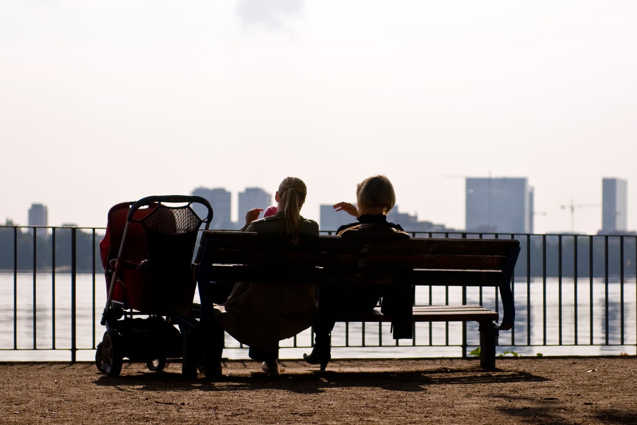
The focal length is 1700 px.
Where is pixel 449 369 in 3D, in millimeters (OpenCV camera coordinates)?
(969, 1161, 12617)

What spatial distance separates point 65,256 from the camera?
67375 millimetres

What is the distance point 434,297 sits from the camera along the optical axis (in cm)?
6172

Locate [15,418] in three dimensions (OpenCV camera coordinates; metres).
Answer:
(-1.42, 0.96, 7.95)

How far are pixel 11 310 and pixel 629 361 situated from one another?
138 ft

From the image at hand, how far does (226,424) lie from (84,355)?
17.0 metres

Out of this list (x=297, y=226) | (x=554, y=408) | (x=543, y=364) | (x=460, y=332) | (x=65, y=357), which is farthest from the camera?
(x=460, y=332)

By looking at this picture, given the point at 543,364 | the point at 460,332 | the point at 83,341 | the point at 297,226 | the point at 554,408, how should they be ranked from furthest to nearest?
the point at 460,332, the point at 83,341, the point at 543,364, the point at 297,226, the point at 554,408

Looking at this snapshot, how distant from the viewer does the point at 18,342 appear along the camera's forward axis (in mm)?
32937

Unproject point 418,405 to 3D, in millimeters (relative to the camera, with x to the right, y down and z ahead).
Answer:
(509, 980, 8617)

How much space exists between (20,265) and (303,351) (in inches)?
1793

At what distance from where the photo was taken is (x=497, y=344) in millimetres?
14914

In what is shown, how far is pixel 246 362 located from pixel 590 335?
3632mm

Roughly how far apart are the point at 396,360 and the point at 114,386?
477cm

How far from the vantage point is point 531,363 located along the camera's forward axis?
13453 mm

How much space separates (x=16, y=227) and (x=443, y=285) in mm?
4563

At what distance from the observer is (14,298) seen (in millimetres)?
15195

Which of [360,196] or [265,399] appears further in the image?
[360,196]

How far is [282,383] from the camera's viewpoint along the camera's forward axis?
1036 centimetres

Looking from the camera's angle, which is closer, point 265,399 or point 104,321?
point 265,399

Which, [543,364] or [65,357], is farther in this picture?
[65,357]

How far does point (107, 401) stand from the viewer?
886cm

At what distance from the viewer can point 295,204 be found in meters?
10.7
